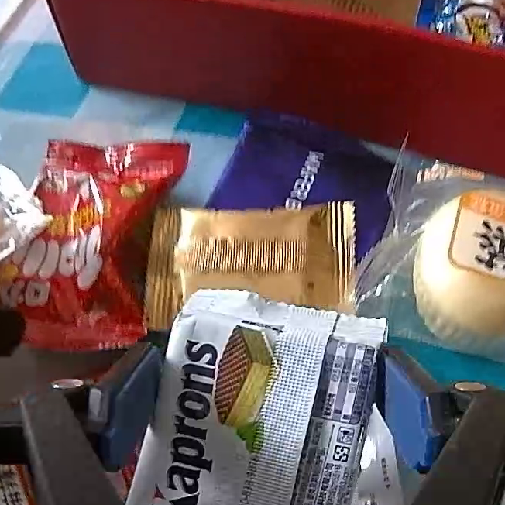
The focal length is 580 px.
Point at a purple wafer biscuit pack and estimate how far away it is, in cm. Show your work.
Position in the image: (286, 162)
Endpoints: (232, 155), (390, 210)
Apparent span = sqrt((390 - 232)**2 + (210 - 155)**2) = 167 px
Real span ~ 7.1 cm
Depth = focal length * real span / apparent span = 580 * 7.1 / 167 = 24.7 cm
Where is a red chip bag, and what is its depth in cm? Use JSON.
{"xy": [75, 280], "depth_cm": 20.6}
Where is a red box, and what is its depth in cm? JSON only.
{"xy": [381, 81], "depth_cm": 23.1}
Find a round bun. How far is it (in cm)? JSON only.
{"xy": [462, 305], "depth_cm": 18.3}
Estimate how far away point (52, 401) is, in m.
0.09
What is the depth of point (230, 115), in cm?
27.8
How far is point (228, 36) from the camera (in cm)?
23.7
